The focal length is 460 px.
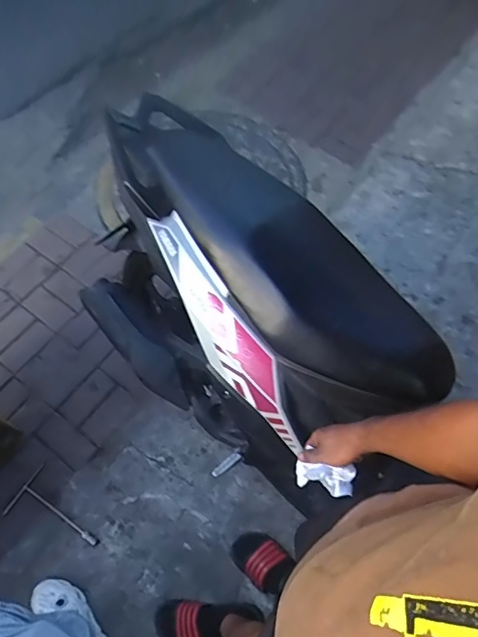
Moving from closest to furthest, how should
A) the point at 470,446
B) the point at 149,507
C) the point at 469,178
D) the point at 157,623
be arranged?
1. the point at 470,446
2. the point at 157,623
3. the point at 149,507
4. the point at 469,178

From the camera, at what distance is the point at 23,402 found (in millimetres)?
1522

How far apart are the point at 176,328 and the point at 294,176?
41.30 inches

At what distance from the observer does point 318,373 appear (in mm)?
857

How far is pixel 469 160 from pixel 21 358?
2.04 meters

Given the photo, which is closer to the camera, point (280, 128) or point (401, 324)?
point (401, 324)

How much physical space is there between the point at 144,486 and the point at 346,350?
0.86 metres

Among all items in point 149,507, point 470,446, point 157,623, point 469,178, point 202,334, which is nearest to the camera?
point 470,446

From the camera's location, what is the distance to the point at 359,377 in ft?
2.77

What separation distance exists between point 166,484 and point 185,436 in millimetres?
156

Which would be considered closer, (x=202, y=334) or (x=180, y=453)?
(x=202, y=334)

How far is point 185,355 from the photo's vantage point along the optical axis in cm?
120.4

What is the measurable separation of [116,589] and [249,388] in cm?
77.4

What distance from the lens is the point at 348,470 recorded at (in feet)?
2.28

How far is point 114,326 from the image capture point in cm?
122.3

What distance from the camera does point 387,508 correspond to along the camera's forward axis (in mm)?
479

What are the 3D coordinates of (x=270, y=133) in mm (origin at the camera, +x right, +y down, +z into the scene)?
(143, -837, 2124)

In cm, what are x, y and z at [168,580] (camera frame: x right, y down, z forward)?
(-19.7, 72.9, 124.9)

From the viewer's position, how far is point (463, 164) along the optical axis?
6.863 feet

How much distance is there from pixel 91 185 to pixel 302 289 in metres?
1.29

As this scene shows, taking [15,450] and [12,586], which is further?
[15,450]

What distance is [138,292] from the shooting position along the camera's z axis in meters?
1.46

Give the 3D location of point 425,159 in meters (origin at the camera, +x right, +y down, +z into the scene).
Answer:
(0.857, -0.728, 2.162)
